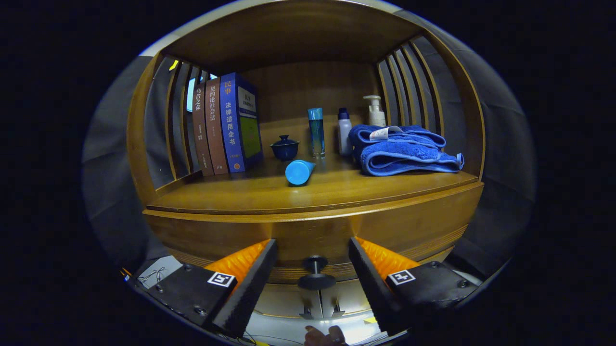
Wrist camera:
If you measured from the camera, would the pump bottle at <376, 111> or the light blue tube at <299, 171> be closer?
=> light blue tube
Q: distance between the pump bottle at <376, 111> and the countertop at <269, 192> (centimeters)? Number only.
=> 34.9
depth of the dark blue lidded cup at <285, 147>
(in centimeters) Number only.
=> 36.6
